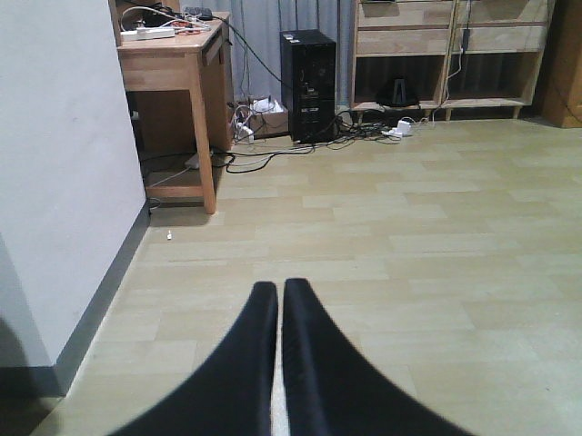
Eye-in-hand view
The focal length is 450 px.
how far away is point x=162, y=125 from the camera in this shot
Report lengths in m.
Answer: 2.64 m
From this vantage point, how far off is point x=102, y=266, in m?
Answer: 1.46 m
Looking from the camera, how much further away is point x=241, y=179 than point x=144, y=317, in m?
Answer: 0.91 m
